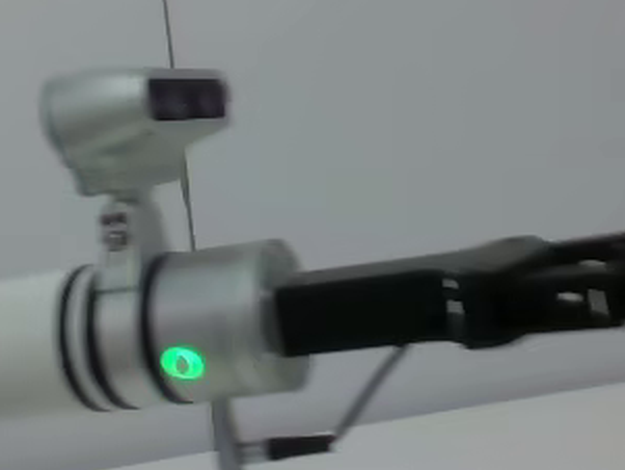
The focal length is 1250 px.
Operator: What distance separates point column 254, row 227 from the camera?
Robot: It's roughly 85.7 centimeters from the lens.
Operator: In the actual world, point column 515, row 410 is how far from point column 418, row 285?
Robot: It's about 41.8 centimeters.
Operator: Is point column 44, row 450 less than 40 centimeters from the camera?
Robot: No.
